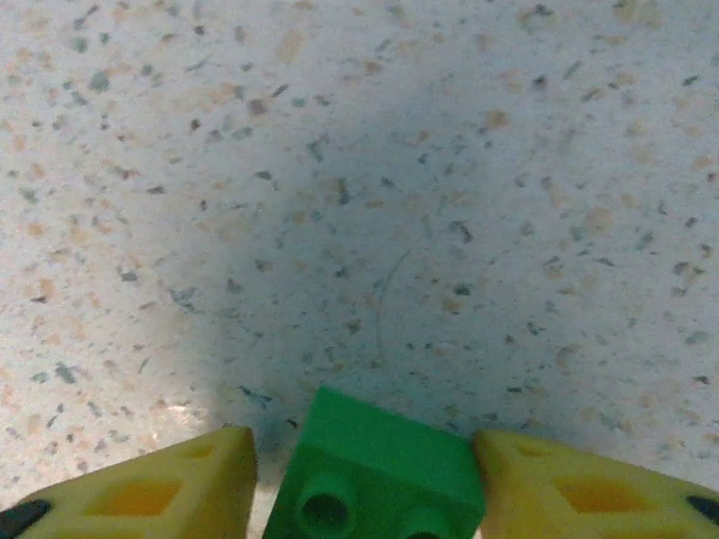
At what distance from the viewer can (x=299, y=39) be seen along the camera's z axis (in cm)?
8.0

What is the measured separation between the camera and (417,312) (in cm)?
8.7

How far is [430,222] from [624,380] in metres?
0.046

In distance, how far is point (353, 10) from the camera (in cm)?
7.8

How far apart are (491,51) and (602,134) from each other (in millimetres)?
23

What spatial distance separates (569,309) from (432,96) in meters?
0.045

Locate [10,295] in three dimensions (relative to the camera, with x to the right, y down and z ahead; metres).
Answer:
(-0.070, 0.005, 0.094)

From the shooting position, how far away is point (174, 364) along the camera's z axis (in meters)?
0.094

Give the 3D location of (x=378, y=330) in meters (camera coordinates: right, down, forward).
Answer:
(0.004, 0.011, 0.089)

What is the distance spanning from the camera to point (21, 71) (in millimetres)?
85

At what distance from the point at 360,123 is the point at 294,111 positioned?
12mm

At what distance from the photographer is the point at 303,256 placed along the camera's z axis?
0.285 ft

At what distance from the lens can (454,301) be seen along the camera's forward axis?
0.283 ft

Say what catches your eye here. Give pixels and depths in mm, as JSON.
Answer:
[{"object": "green lego", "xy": [372, 488], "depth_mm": 73}]

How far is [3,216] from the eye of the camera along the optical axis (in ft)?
0.297
